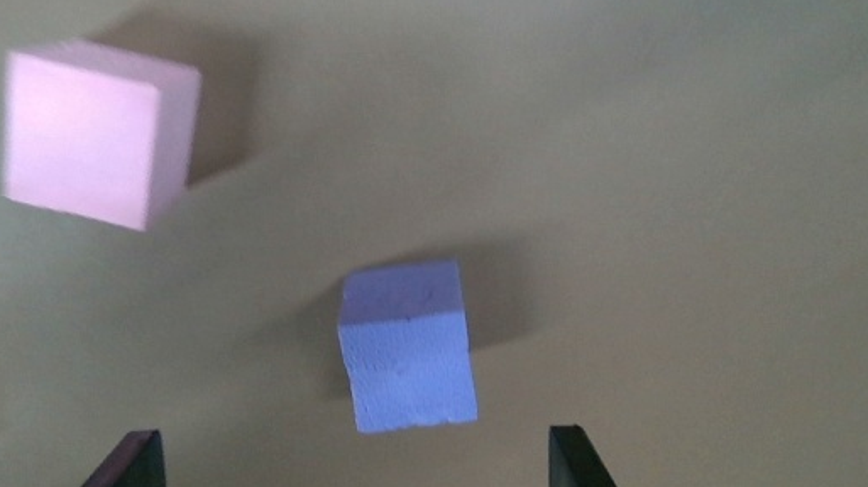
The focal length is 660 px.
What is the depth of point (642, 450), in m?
0.389
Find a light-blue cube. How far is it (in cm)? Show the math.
Pixel: (403, 332)
Edges: (394, 265), (415, 425)
Apparent span = sqrt((415 - 394)^2 + (425 - 265)^2) = 161 px
Physical span ≈ 8.0 cm
Depth = focal length * physical span / apparent span = 660 * 8.0 / 161 = 32.8 cm
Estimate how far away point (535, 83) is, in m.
0.318
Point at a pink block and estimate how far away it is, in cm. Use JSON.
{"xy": [98, 115], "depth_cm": 26.8}
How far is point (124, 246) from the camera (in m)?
0.347
